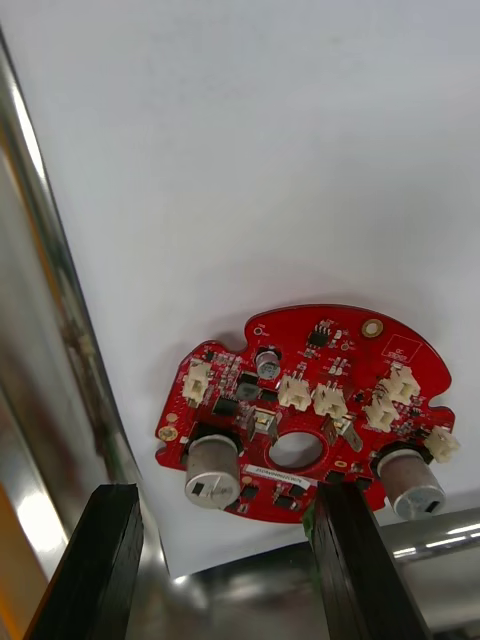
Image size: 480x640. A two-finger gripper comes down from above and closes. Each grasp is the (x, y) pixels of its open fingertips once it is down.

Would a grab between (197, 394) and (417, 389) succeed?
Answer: No

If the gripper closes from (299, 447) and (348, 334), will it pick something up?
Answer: Yes

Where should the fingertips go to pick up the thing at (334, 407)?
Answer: [[289, 427], [332, 355]]

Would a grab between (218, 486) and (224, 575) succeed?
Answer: No

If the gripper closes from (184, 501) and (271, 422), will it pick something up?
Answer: Yes

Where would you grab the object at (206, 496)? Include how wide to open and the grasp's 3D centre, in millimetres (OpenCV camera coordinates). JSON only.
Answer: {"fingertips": [[151, 457], [273, 457]], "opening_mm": 38, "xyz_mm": [-5, 46, 122]}

